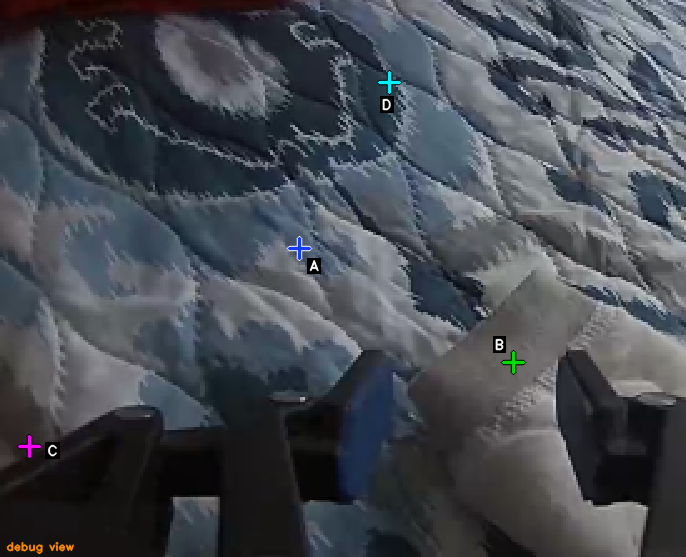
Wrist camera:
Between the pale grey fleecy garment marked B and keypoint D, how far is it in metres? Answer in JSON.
{"result_m": 0.152}

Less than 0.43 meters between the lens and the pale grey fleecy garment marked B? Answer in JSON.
{"result": true}

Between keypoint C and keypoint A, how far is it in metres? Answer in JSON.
{"result_m": 0.101}

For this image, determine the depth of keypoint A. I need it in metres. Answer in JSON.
{"result_m": 0.218}

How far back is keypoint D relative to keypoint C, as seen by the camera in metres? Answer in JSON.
{"result_m": 0.127}

